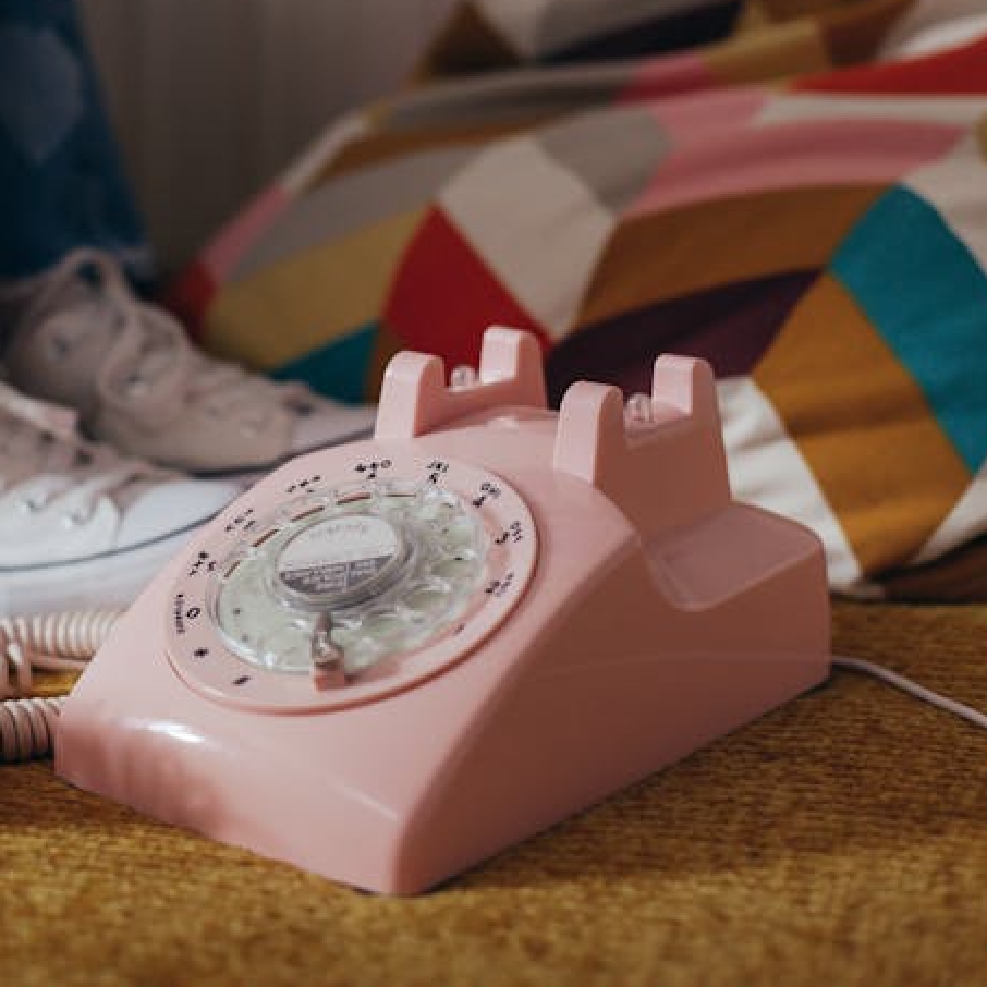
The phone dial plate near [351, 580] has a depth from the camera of 68 cm.
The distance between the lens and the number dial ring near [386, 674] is 66 cm.
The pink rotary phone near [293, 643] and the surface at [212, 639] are 3 cm apart.
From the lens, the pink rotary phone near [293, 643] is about 68 cm away.
